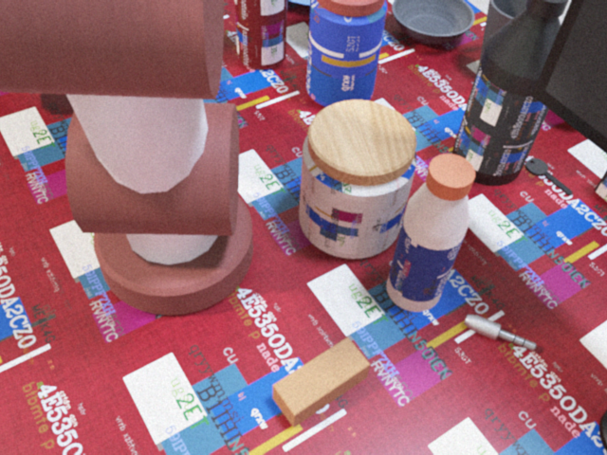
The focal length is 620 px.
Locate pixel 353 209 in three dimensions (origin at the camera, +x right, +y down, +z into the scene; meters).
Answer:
(0.038, -0.014, 0.469)

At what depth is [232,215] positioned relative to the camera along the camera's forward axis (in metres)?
0.436

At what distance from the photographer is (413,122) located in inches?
25.01

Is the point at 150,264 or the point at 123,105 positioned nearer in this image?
the point at 123,105

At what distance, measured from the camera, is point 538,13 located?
18.31 inches

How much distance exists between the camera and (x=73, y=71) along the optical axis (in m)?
0.278

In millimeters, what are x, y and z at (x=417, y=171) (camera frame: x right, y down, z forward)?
(110, -54, 593)

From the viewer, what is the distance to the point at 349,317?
0.490 meters

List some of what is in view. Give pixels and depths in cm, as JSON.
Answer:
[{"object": "plug", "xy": [495, 331], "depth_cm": 47.4}, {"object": "bottle", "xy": [432, 234], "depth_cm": 41.9}, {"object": "bowl", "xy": [433, 19], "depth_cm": 74.6}, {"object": "box", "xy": [320, 381], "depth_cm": 43.1}]

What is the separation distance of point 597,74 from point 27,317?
441mm

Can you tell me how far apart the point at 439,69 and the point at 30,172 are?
0.434 m

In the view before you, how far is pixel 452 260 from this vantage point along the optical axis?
0.451 metres

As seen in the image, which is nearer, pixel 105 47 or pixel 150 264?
pixel 105 47

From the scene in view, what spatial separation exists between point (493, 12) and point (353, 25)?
0.169m

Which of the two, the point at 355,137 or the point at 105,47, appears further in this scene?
the point at 355,137

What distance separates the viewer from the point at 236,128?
45.5cm

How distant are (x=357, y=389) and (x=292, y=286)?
10.0 cm

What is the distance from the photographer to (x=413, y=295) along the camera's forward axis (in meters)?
0.478
